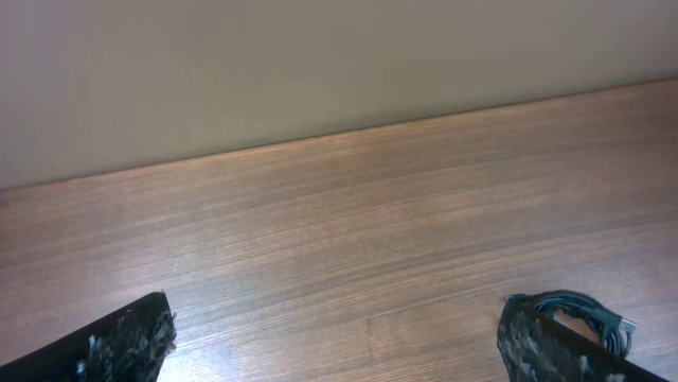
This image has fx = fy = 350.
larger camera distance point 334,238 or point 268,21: point 334,238
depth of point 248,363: 15.7 inches
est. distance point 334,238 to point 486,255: 8.0 inches
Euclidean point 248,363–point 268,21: 15.3 inches
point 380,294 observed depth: 17.0 inches
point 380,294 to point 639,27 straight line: 20.8 inches
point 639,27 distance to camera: 19.2 inches
